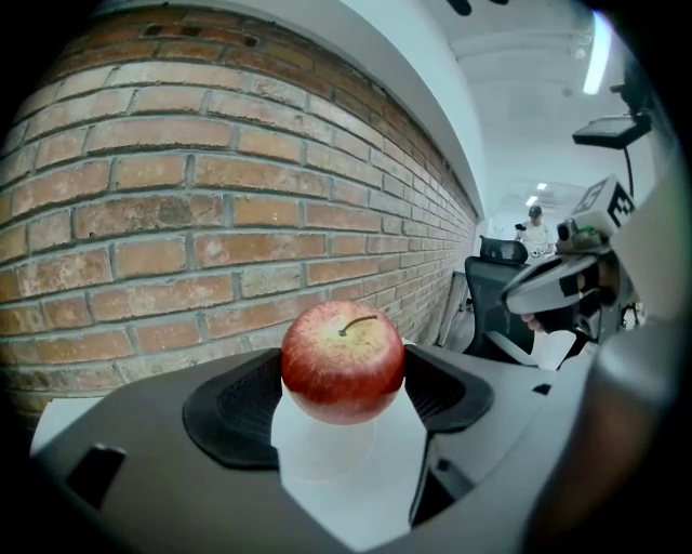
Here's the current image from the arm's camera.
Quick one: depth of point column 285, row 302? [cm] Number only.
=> 29.0
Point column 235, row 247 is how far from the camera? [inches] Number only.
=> 8.4
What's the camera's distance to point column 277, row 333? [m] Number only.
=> 0.288
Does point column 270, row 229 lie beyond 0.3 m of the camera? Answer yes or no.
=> no
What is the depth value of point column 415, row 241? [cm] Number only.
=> 60.5
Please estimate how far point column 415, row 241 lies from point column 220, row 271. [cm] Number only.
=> 62.2
